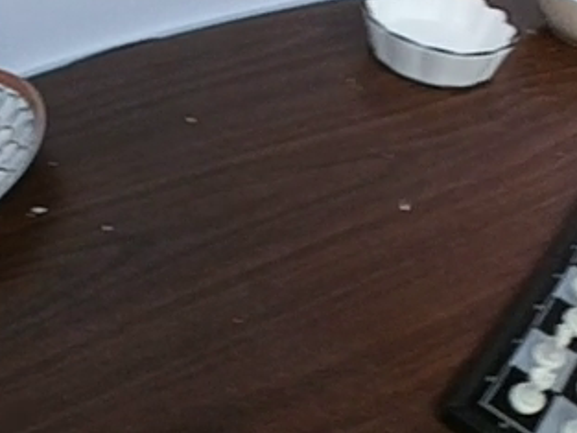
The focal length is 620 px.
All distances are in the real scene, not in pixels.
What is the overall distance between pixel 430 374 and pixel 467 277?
78 millimetres

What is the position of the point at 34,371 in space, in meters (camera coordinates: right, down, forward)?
(-0.144, 0.085, 0.321)

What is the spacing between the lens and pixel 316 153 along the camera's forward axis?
1.497ft

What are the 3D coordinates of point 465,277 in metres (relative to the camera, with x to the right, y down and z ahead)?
(0.112, 0.038, 0.380)

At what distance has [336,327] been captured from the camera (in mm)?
352

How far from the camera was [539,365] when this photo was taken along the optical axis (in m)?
0.315

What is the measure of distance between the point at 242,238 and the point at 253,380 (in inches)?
4.02

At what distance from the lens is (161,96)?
49.9 cm

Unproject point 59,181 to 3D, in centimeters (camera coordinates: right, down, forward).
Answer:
(-16.4, -2.7, 42.7)

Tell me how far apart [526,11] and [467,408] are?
52.7 cm

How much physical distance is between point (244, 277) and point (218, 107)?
172mm

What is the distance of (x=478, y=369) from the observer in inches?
12.50

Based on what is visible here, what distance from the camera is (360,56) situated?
557mm

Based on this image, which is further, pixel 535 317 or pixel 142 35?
pixel 142 35

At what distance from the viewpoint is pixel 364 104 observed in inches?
19.84

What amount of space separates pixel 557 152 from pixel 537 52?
0.548ft

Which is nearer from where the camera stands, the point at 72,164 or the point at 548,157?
the point at 72,164

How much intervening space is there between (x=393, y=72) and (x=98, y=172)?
27.1 centimetres

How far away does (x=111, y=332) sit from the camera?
0.342 metres

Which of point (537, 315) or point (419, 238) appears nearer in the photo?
point (537, 315)

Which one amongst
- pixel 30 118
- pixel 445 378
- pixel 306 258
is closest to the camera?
pixel 445 378

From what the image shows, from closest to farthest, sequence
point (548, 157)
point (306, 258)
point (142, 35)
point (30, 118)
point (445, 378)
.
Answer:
point (445, 378)
point (306, 258)
point (30, 118)
point (548, 157)
point (142, 35)

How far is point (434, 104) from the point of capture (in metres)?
0.509
